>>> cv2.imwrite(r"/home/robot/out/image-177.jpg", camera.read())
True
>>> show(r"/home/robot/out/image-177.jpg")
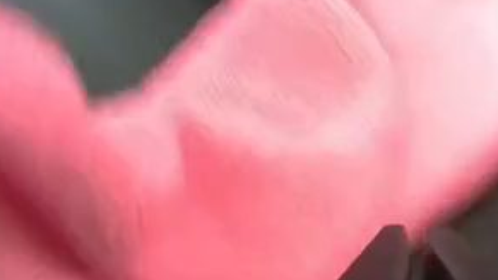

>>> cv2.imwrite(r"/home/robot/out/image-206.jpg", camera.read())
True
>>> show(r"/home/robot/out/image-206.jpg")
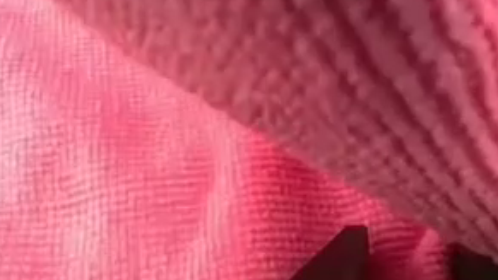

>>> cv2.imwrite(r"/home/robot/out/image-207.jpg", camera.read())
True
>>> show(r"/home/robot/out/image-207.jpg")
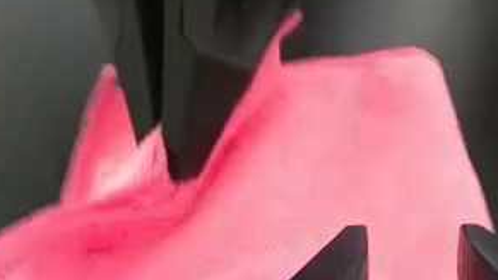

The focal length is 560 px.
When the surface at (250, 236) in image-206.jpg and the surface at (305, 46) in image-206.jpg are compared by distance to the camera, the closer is the surface at (305, 46) in image-206.jpg.
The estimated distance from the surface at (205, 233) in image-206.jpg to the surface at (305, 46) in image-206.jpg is 7.0 cm.
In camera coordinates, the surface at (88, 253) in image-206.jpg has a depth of 12.2 cm.
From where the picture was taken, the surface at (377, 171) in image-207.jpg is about 17.1 cm away.
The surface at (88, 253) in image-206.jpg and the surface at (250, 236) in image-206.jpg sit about 3.4 cm from each other.
